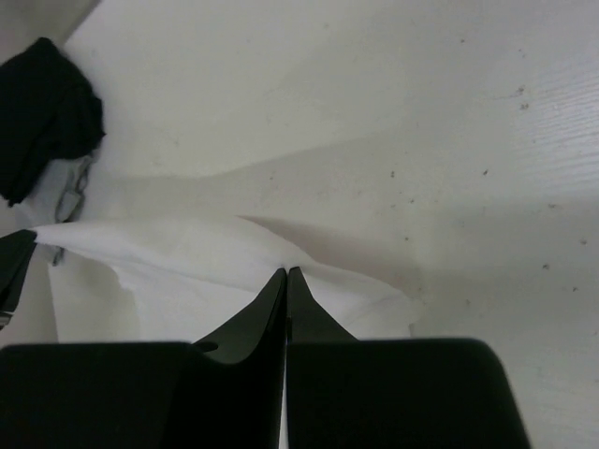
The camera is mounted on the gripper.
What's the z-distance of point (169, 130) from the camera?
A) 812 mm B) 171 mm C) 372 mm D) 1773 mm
C
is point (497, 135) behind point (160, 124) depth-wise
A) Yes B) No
B
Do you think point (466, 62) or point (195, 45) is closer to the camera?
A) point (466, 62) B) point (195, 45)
A
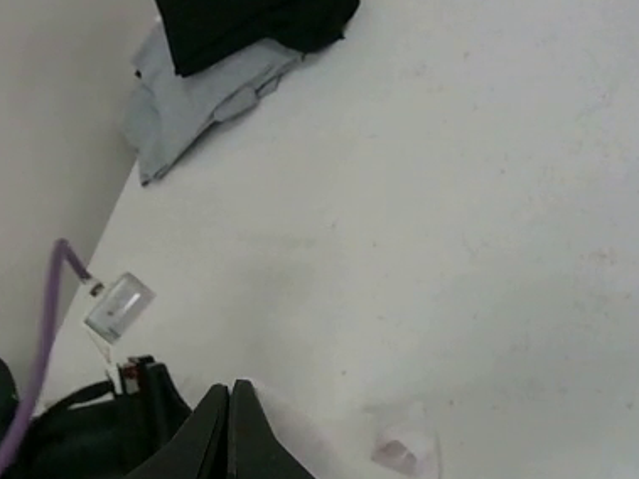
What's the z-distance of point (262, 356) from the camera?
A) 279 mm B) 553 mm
B
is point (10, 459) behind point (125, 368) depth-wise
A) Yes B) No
B
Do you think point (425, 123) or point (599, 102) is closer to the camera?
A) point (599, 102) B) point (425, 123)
A
